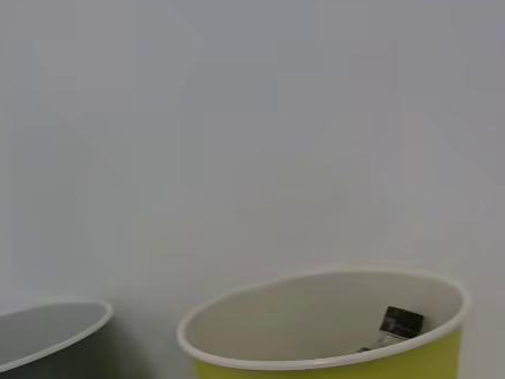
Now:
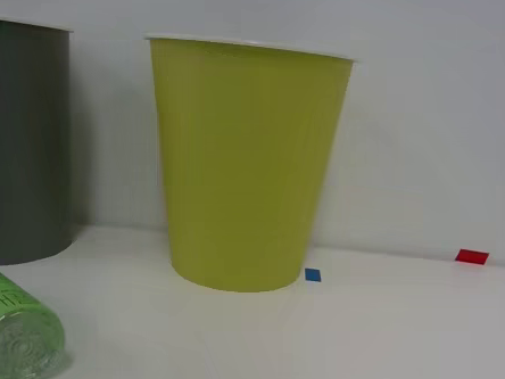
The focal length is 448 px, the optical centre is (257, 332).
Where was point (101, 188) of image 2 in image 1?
out of view
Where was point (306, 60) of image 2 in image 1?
[400, 362]
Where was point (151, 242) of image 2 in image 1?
out of view
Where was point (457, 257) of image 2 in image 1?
out of view
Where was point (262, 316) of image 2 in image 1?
out of view
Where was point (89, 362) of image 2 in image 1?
out of view
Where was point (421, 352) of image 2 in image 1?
out of view
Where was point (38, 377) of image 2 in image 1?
out of view
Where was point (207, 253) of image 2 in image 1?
out of view
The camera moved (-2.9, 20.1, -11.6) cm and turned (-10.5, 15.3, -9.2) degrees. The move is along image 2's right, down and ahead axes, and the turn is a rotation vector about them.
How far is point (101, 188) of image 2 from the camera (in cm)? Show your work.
Match in image 1: out of view, so can't triangulate
Depth by eye ≈ 60.9 cm
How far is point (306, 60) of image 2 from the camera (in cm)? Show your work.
Match in image 1: (400, 362)
Lens distortion: small
Without the rotation = (400, 362) rotated by (10.5, -15.3, 9.2) degrees = (276, 292)
Parallax in y = 292 - 60 = 232 px
Pixels from centre = 292 - 332 = -40 px
Depth = (focal length · move down - pixels from centre · move ahead) / parallax = (448 · 20.1 - (-40) · (-11.6)) / 232 = (9004.8 - 464) / 232 = 8540.8 / 232 = 36.8 cm
